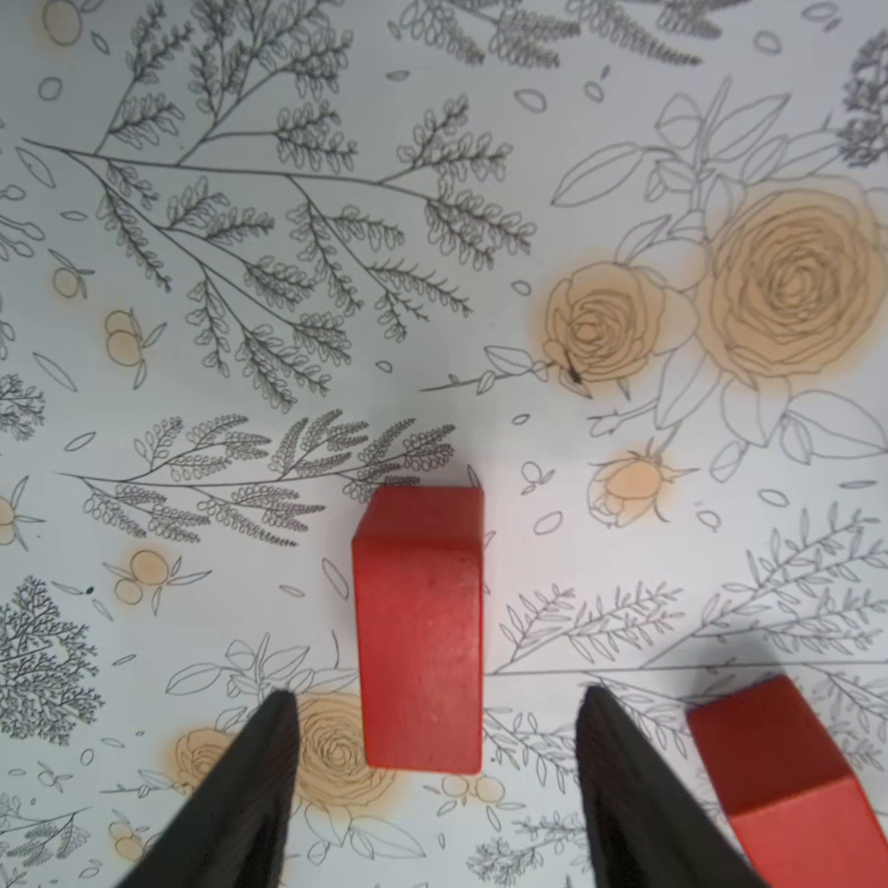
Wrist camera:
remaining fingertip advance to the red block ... 2.2cm
